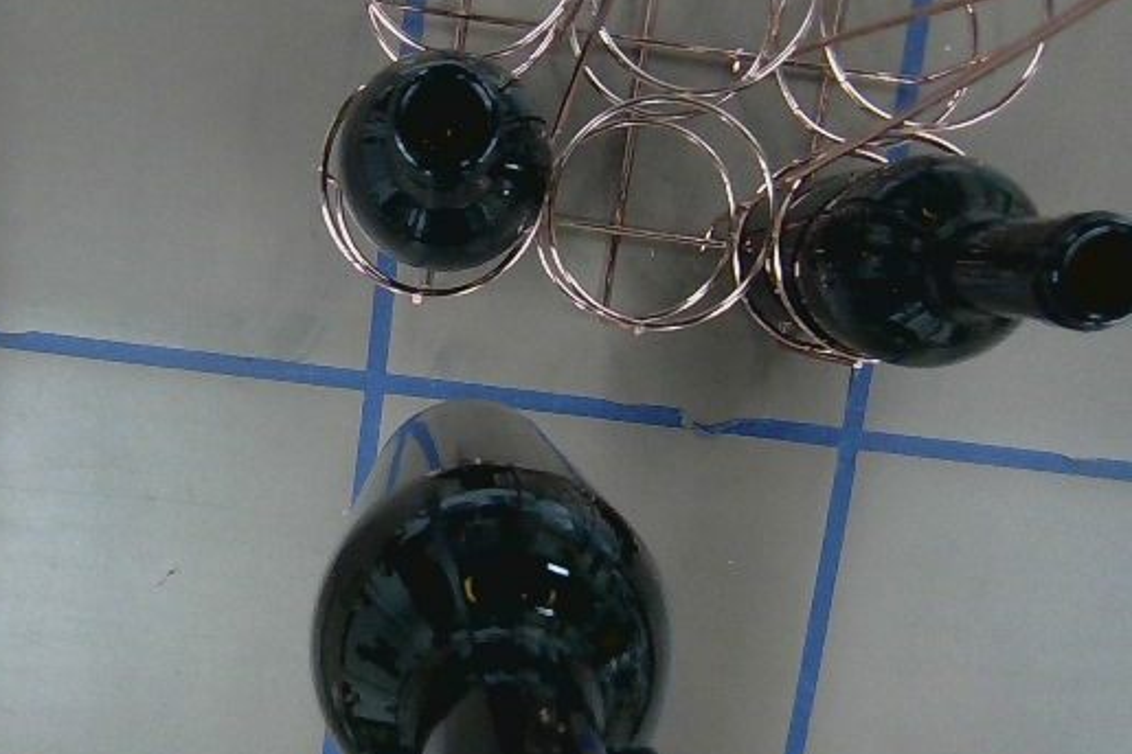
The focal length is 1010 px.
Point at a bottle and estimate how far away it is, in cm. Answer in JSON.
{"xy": [442, 161], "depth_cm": 24.1}
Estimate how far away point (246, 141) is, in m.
0.49
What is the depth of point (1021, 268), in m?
0.26
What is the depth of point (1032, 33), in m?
0.47
